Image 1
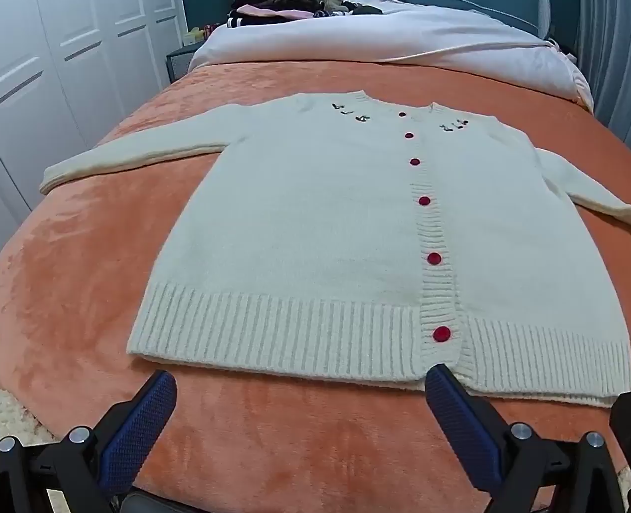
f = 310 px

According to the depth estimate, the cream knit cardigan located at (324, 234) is 25 cm from the camera.
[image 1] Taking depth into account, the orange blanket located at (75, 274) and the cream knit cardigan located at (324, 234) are 23 cm apart.
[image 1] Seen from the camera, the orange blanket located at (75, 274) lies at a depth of 21 cm.
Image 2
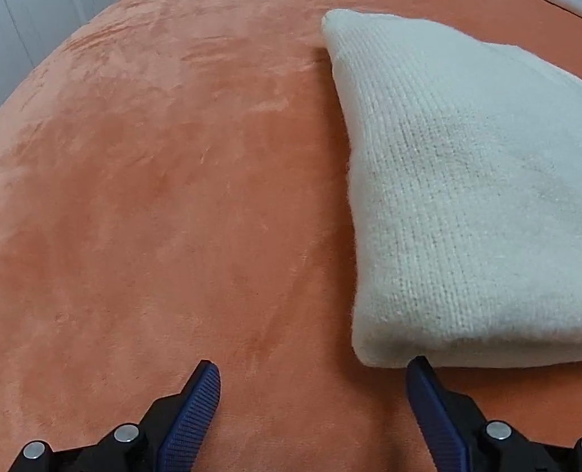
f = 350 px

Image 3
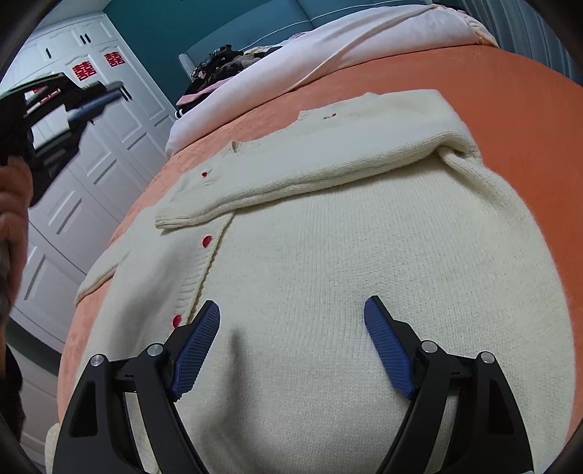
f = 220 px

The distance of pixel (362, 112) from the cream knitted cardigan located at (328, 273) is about 21 cm.
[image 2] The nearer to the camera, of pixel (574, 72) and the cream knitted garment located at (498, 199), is the cream knitted garment located at (498, 199).
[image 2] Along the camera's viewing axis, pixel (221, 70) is 27 cm out.
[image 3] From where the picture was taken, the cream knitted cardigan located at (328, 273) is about 14 cm away.
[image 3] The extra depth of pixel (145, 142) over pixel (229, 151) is 95 cm.
